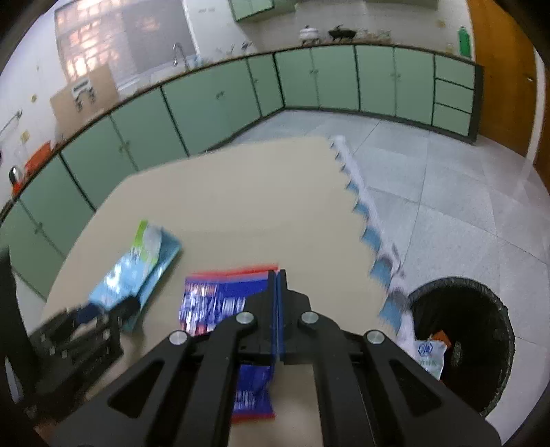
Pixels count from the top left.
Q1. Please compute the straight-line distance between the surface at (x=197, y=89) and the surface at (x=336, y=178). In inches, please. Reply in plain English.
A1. The distance from the surface at (x=197, y=89) to the surface at (x=336, y=178) is 66.0in.

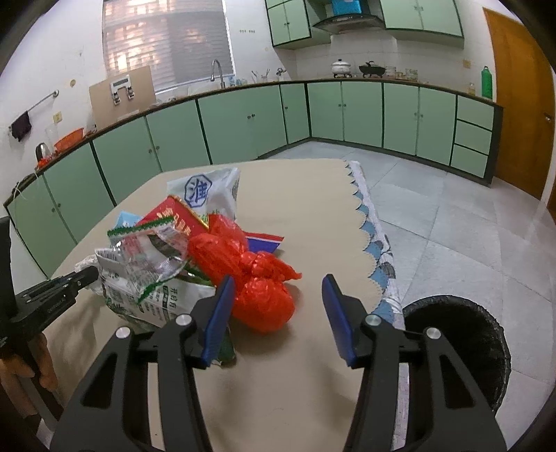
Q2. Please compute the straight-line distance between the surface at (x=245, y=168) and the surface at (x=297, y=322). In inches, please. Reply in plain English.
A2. The distance from the surface at (x=245, y=168) to the surface at (x=297, y=322) is 14.8in.

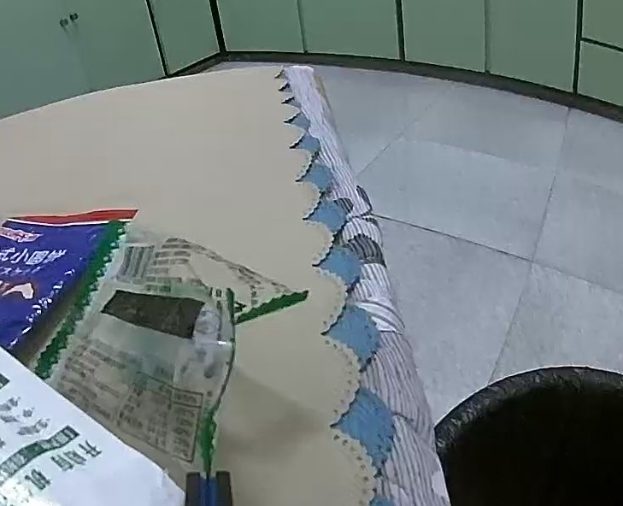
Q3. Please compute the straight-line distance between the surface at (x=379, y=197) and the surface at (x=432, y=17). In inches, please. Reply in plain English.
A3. The distance from the surface at (x=379, y=197) to the surface at (x=432, y=17) is 43.3in.

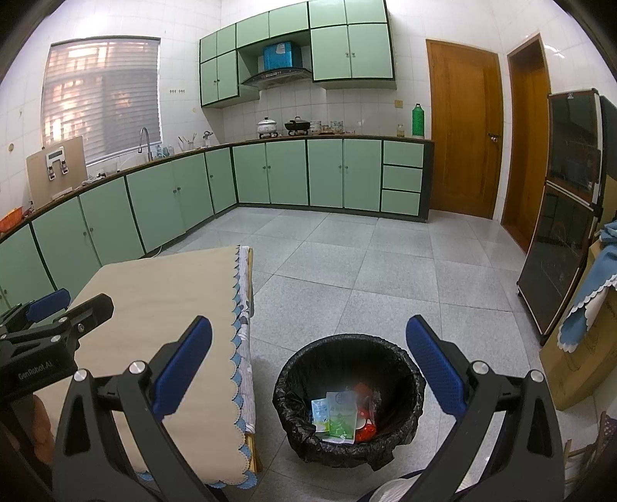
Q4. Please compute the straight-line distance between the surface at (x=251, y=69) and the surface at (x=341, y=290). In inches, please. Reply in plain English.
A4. The distance from the surface at (x=251, y=69) to the surface at (x=341, y=290) is 108.5in.

